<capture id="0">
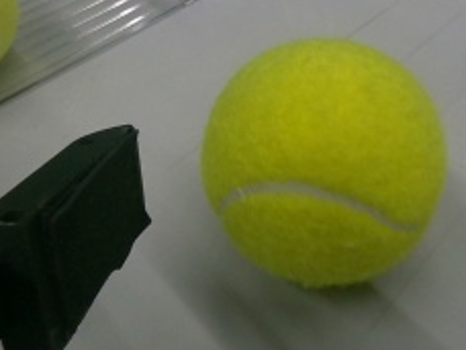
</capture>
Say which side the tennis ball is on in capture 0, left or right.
right
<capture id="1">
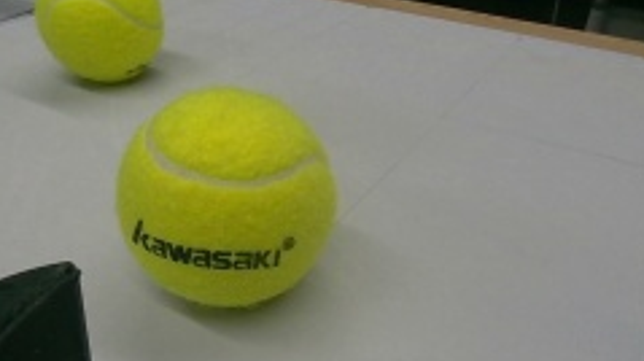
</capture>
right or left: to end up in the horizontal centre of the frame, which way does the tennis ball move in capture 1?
right
